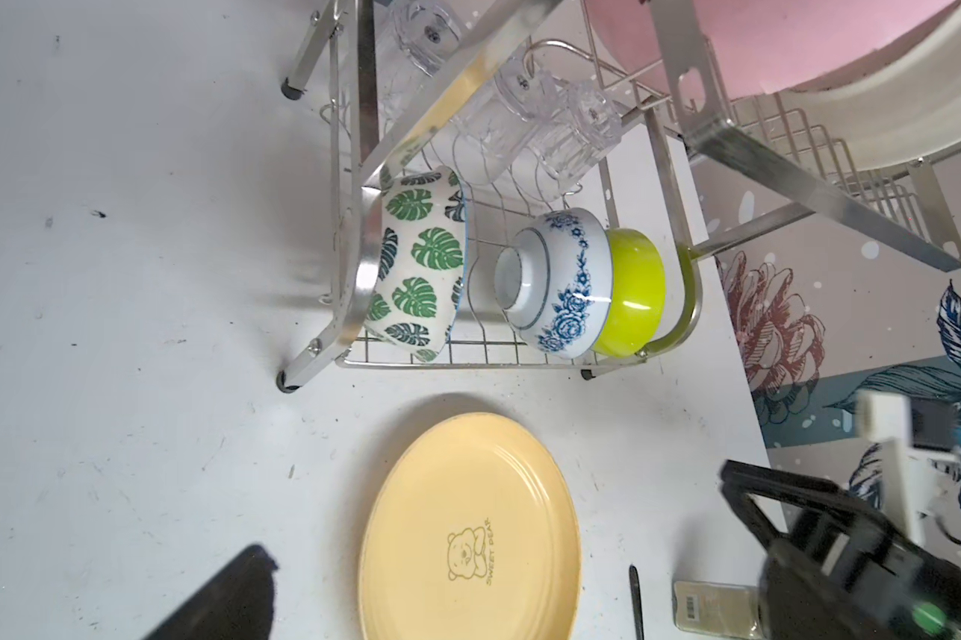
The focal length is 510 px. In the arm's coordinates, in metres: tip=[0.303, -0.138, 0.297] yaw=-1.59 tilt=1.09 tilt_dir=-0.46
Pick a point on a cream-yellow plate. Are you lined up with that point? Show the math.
Cream-yellow plate: at (470, 566)
Where the gripper would land, going straight down: (196, 558)
Error right in the picture ≈ 0.185 m
Error up in the picture ≈ -0.008 m
Picture right, in the arm's axes = (cos(yaw), sin(yaw)) = (cos(-1.59), sin(-1.59)) = (-0.019, -1.000)
Picture up, in the arm's axes = (-sin(yaw), cos(yaw)) = (1.000, -0.019)
Move = error right × picture right + error up × picture up = 0.185 × (-0.019, -1.000) + (-0.008) × (1.000, -0.019) = (-0.012, -0.185) m
Goal = tip + move = (0.303, -0.138) + (-0.012, -0.185) = (0.291, -0.323) m
Length of the move = √((-0.012)² + (-0.185)²) = 0.185 m
Lined up (within 0.02 m)? 0.185 ≥ 0.02, so no
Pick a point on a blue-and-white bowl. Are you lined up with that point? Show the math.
Blue-and-white bowl: at (554, 265)
Where the gripper would land, going straight down: (196, 558)
Error right in the picture ≈ 0.161 m
Error up in the picture ≈ 0.174 m
Picture right, in the arm's axes = (cos(yaw), sin(yaw)) = (cos(-1.59), sin(-1.59)) = (-0.019, -1.000)
Picture up, in the arm's axes = (-sin(yaw), cos(yaw)) = (1.000, -0.019)
Move = error right × picture right + error up × picture up = 0.161 × (-0.019, -1.000) + 0.174 × (1.000, -0.019) = (0.171, -0.164) m
Goal = tip + move = (0.303, -0.138) + (0.171, -0.164) = (0.474, -0.302) m
Length of the move = √(0.171² + (-0.164)²) = 0.237 m
Lined up (within 0.02 m)? 0.237 ≥ 0.02, so no
